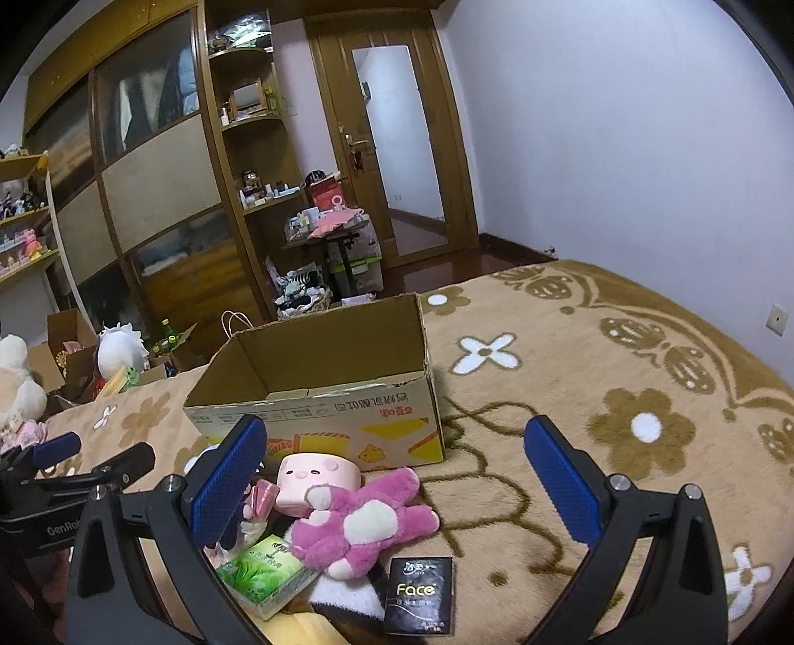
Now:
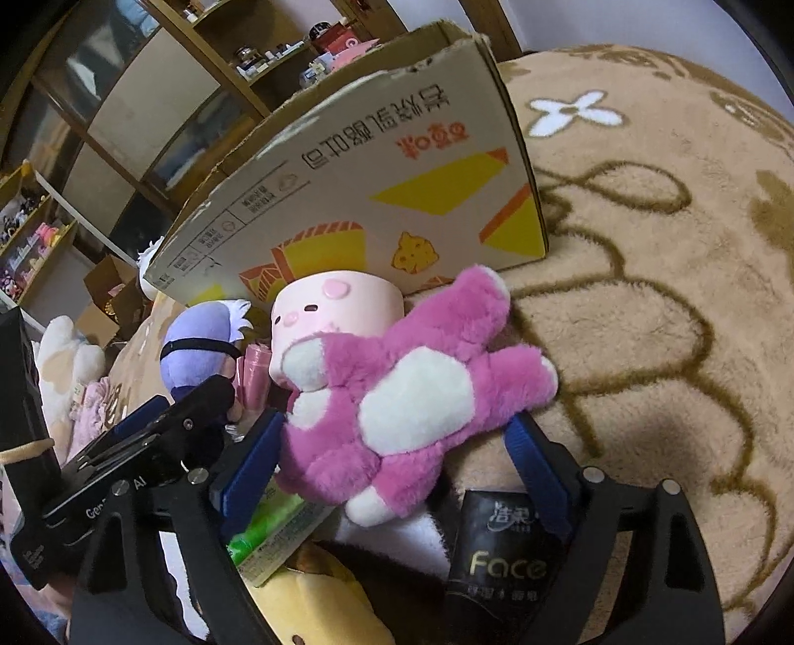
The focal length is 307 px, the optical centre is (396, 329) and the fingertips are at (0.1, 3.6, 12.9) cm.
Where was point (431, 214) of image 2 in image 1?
[386, 439]
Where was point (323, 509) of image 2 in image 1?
[313, 573]
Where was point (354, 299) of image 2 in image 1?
[339, 471]
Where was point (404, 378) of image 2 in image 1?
[366, 511]
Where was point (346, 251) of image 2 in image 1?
[337, 446]
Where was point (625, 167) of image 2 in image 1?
[503, 406]
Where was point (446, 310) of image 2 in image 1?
[388, 485]
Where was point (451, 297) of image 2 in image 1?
[391, 479]
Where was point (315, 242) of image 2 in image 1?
[322, 438]
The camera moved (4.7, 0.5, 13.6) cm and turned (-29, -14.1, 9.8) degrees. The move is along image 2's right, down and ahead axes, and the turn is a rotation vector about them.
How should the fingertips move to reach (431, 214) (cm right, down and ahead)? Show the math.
Same point in image 1: (386, 439)
Lens distortion: too large to triangulate
Depth ≈ 12.5 cm
Right of the camera ≈ 1.5 cm
Down from the camera ≈ -4.9 cm
From the fingertips = (right, down, depth) − fingertips = (1.5, -4.9, 12.5) − (0.1, 3.6, 12.9) = (1.4, -8.5, -0.4) cm
If I closed now, would that point be between the fingertips? no
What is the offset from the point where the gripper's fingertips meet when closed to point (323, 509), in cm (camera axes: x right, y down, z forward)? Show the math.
Same point in image 1: (313, 573)
Lens distortion: too large to triangulate
Depth ≈ 13.0 cm
Right of the camera ≈ -3.6 cm
Down from the camera ≈ 8.9 cm
From the fingertips = (right, down, depth) − fingertips = (-3.6, 8.9, 13.0) − (0.1, 3.6, 12.9) = (-3.7, 5.3, 0.1) cm
If I closed now, would that point be between the fingertips? no
